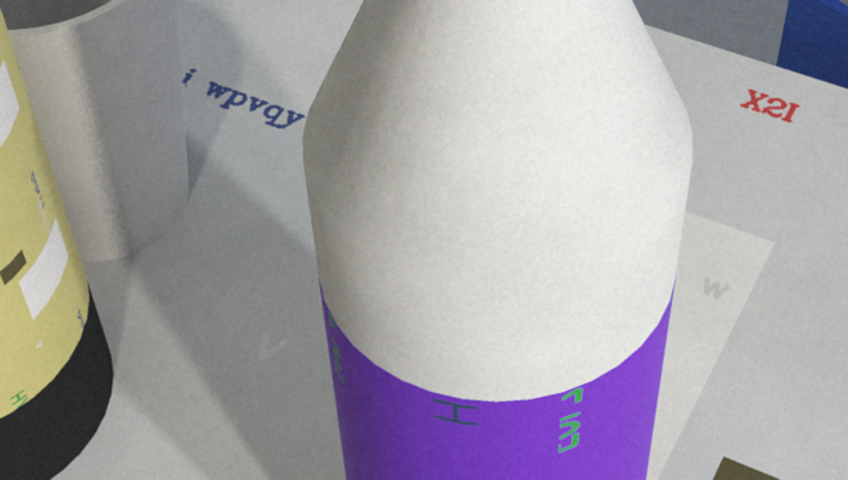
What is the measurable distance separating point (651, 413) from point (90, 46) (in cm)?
19.8

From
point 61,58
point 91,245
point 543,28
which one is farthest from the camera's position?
point 91,245

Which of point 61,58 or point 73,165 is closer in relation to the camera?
point 61,58

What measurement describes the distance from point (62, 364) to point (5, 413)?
22 mm

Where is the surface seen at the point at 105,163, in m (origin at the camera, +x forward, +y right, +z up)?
(0.487, -0.100, 0.024)

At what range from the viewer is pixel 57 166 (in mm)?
483

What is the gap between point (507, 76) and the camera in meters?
0.261

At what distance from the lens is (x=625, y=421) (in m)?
0.333

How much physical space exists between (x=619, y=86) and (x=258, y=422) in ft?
0.800

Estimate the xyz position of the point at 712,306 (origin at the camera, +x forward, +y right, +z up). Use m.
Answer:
(0.508, 0.094, -0.022)

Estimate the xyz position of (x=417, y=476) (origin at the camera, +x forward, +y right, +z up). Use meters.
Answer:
(0.337, -0.001, -0.051)

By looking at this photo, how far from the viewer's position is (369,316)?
30.2 centimetres

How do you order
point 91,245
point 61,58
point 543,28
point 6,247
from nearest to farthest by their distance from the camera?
point 543,28
point 6,247
point 61,58
point 91,245

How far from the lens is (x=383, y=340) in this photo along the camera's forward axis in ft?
1.000

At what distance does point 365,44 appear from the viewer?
0.906 feet

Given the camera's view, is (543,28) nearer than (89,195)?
Yes

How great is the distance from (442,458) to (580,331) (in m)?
0.050

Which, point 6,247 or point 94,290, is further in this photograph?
point 94,290

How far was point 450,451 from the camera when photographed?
324 mm

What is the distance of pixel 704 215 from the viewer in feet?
1.747

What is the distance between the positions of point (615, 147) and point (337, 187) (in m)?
0.052

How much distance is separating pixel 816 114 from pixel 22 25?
280 mm

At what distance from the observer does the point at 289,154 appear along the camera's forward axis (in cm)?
55.7
